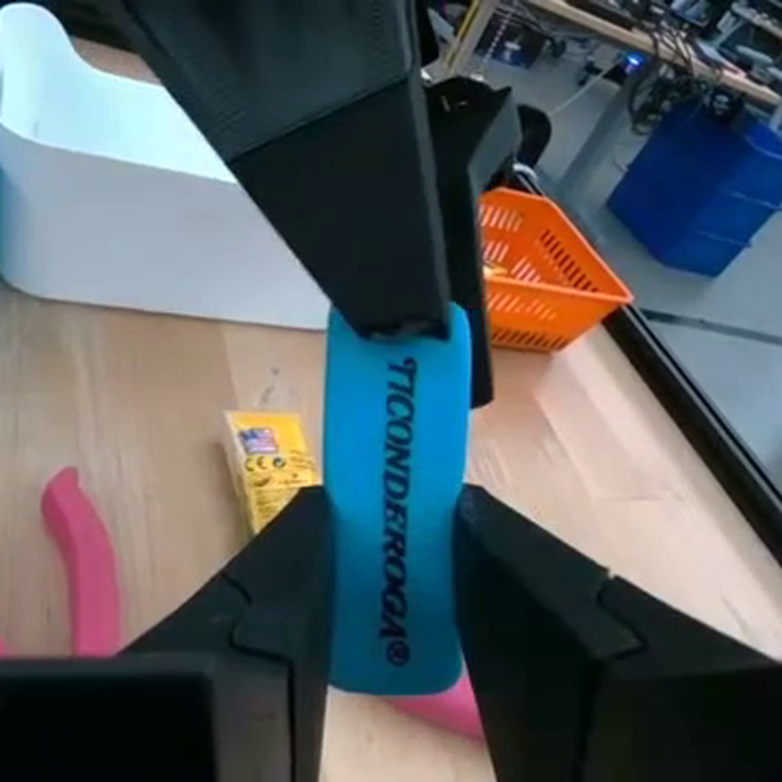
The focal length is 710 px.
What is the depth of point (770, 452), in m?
2.268
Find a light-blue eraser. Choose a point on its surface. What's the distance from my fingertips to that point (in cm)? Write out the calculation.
Where the fingertips would meet: pixel (389, 512), depth ≈ 10.9 cm
Light-blue eraser: pixel (396, 470), depth ≈ 10.4 cm
Forward = object depth - fingertip depth = 10.4 - 10.9 = -0.5 cm
Right of the fingertips ≈ 0.0 cm
Down from the fingertips ≈ -0.7 cm
Straight-line distance = √(forward² + right² + down²) = √((-0.5)² + 0.0² + (-0.7)²) = 0.9 cm
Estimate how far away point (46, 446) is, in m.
0.268
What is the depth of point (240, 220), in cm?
31.0
